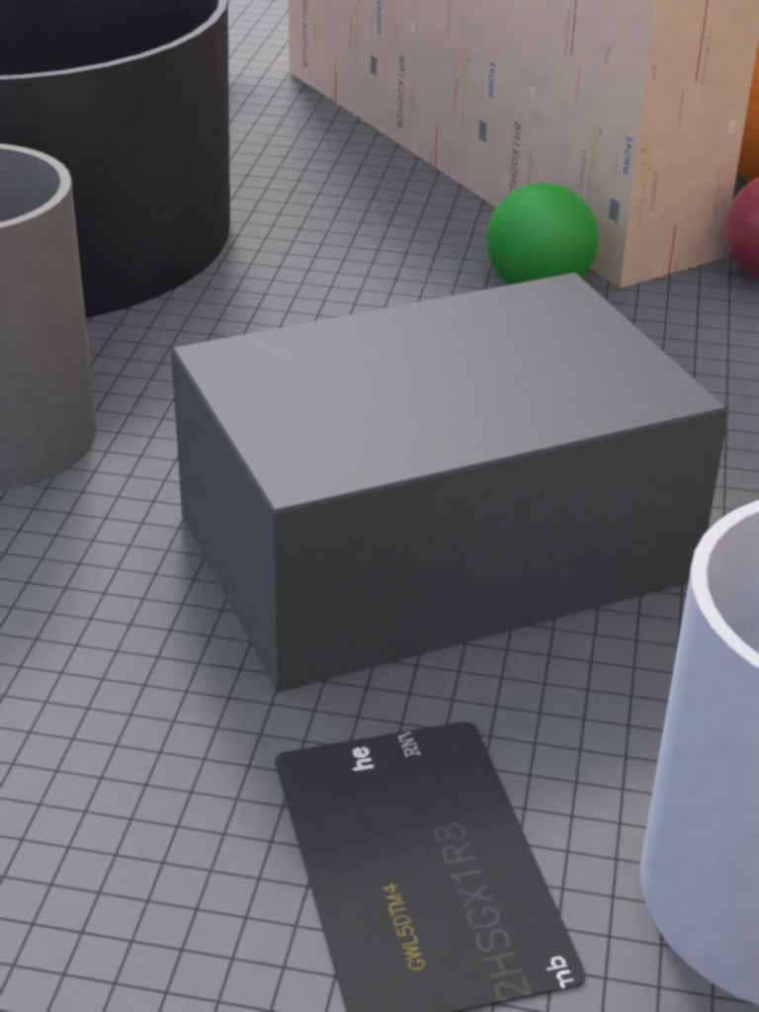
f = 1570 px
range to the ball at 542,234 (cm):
57.9
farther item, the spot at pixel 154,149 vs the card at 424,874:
spot at pixel 154,149
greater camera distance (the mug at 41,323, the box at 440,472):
mug
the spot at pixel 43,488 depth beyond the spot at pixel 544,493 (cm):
7.8
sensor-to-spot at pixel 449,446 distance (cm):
41.1
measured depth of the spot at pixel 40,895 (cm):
36.4
